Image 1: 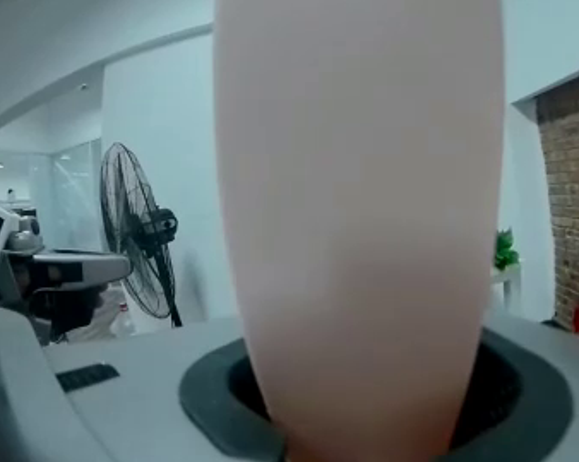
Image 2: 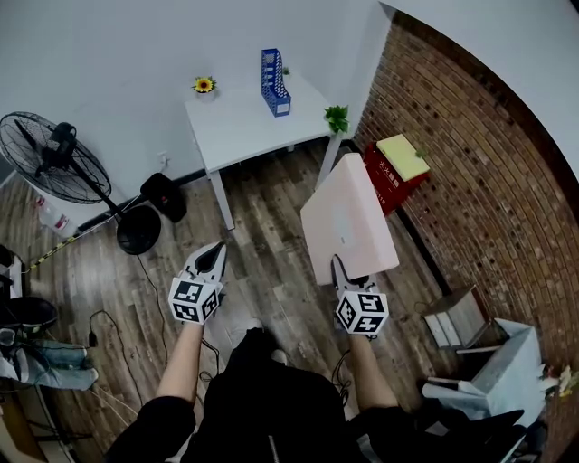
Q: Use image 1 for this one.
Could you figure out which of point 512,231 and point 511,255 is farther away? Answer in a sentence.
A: Between point 512,231 and point 511,255, the greater distance from the camera belongs to point 512,231.
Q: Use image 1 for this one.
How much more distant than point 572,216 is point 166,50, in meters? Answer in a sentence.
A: From the camera, point 166,50 is more distant than point 572,216 by 0.56m.
